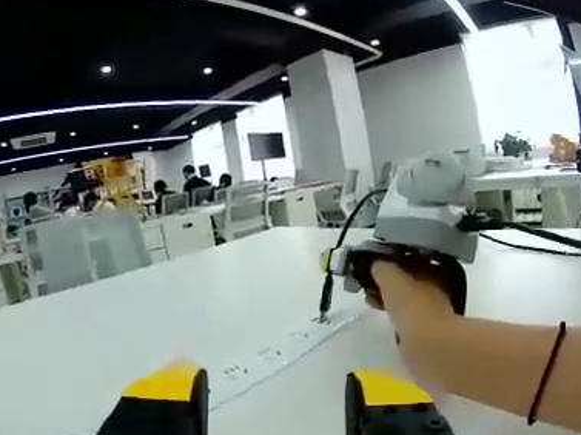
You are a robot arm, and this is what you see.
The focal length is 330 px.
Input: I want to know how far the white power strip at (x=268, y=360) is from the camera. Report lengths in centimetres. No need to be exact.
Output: 31 cm.
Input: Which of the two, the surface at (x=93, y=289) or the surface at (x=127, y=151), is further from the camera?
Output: The surface at (x=127, y=151).
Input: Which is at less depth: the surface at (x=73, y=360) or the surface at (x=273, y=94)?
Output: The surface at (x=73, y=360).
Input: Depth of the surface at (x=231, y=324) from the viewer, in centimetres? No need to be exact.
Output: 40 cm.
